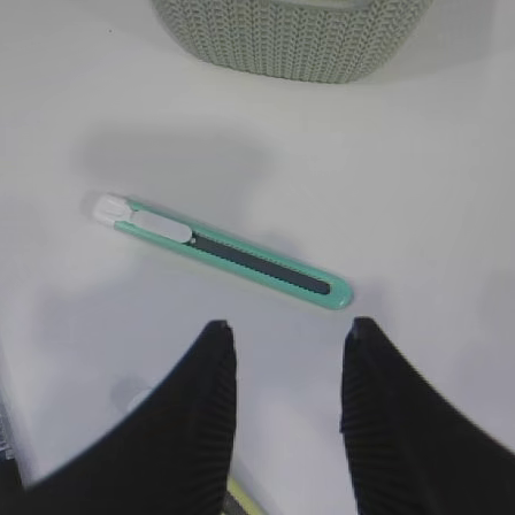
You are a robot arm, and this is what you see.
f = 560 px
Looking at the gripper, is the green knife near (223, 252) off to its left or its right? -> left
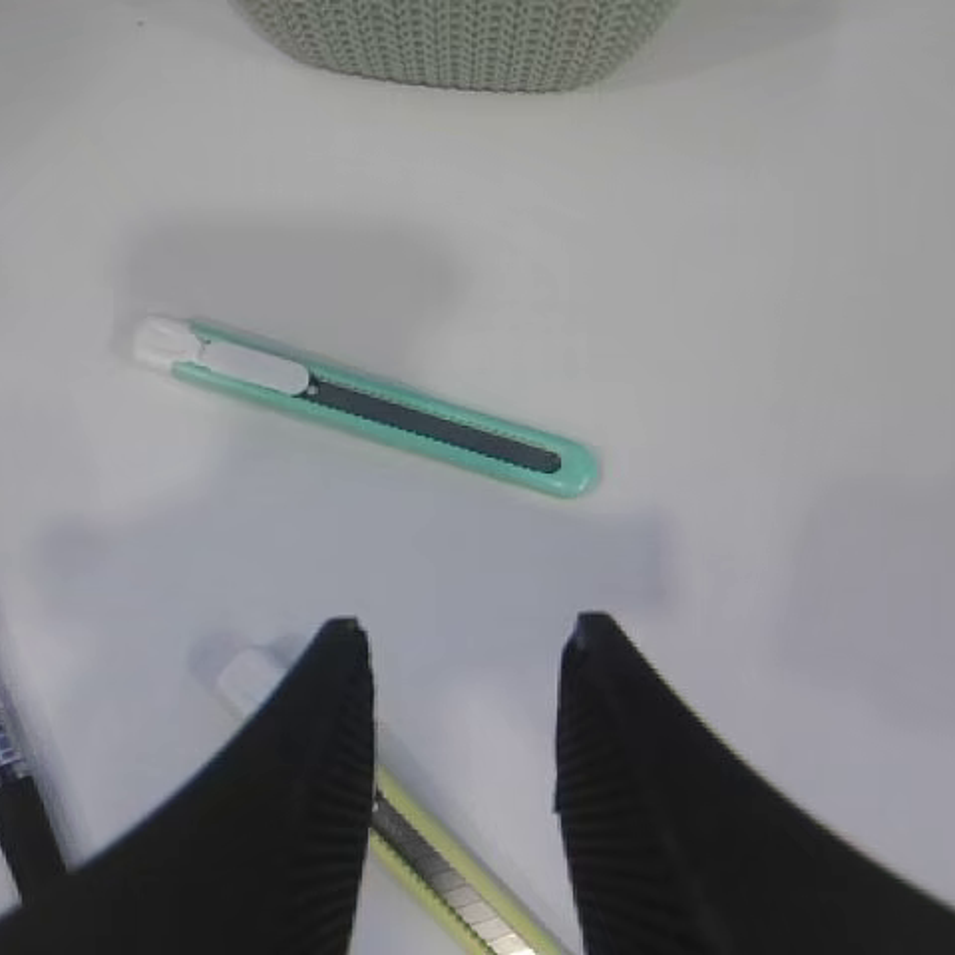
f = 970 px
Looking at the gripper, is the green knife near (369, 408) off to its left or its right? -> left
